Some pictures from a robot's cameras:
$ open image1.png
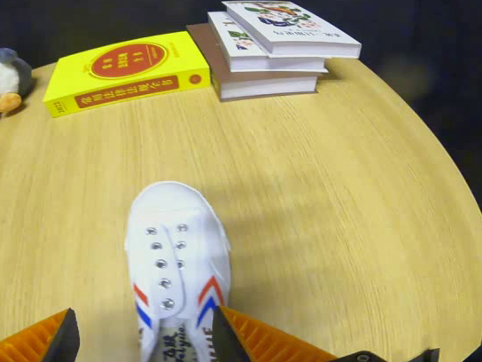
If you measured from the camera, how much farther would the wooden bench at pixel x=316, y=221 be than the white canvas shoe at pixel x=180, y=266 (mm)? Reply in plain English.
Along the optical axis, the wooden bench at pixel x=316, y=221 lies beyond the white canvas shoe at pixel x=180, y=266 by 93 millimetres.
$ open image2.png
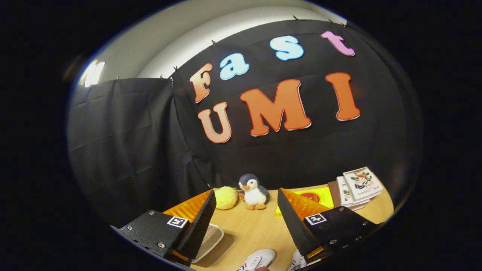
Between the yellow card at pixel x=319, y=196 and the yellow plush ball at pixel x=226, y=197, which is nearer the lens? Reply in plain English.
Comparing how far the yellow plush ball at pixel x=226, y=197 and the yellow card at pixel x=319, y=196 are from the camera, the nearer is the yellow card.
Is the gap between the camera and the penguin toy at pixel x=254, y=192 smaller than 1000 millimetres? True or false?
True.
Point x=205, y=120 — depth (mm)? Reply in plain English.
The scene depth at point x=205, y=120 is 957 millimetres.
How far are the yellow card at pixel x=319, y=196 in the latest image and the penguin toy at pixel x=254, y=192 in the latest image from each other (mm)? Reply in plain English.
Measured point to point, the yellow card at pixel x=319, y=196 in the latest image and the penguin toy at pixel x=254, y=192 in the latest image are 322 millimetres apart.
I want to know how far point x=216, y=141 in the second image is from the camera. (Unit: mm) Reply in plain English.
Looking through the camera, point x=216, y=141 in the second image is about 958 millimetres away.
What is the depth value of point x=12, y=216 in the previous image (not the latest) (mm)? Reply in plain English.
The range from the camera to point x=12, y=216 in the previous image (not the latest) is 265 millimetres.
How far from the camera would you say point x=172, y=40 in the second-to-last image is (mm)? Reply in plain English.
The camera sees point x=172, y=40 in the second-to-last image at a depth of 466 millimetres.
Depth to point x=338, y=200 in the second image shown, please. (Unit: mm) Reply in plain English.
Along the camera's viewing axis, point x=338, y=200 in the second image shown is 348 millimetres out.
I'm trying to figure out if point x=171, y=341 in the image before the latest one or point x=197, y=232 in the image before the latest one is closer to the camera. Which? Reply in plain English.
Comparing how far point x=171, y=341 in the image before the latest one and point x=197, y=232 in the image before the latest one are from the camera, the nearer is point x=171, y=341 in the image before the latest one.
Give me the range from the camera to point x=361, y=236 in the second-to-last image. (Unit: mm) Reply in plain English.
The camera's distance to point x=361, y=236 in the second-to-last image comes out to 284 millimetres.
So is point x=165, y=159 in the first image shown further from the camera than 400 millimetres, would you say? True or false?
False.
